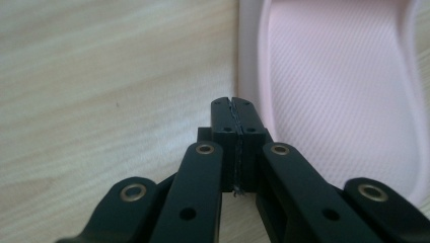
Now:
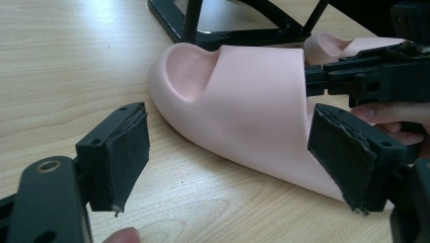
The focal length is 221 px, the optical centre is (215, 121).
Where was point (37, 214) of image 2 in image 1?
on the gripper
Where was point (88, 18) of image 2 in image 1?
out of view
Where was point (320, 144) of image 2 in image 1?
on the gripper
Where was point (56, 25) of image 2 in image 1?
out of view
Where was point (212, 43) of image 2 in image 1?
out of view
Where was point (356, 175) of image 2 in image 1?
on the gripper
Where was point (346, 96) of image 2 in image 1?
out of view
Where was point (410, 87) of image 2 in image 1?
out of view
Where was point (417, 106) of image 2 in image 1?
out of view
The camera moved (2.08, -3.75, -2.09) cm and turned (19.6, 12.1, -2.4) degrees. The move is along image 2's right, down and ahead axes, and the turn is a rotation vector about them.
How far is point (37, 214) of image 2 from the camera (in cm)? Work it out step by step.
Same point in image 1: it moves with the camera, so can't triangulate
Estimated depth: about 5.2 cm
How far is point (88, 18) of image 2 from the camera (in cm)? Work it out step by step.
Same point in image 1: out of view, so can't triangulate
Estimated depth: about 27.3 cm
